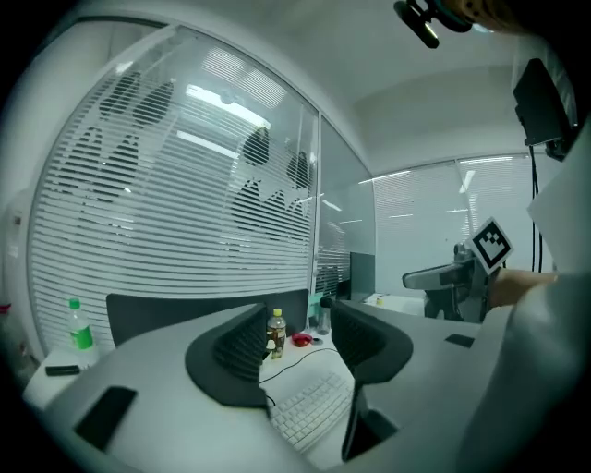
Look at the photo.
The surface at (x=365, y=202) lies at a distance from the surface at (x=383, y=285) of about 104.6cm.
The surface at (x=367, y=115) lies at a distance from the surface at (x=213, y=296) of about 307.5cm.
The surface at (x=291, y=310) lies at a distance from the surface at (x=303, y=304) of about 8.2cm.
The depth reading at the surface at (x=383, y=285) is 153.0cm.
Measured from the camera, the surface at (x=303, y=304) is 66.2cm away.
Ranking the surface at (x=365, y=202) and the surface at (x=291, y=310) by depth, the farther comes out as the surface at (x=365, y=202).
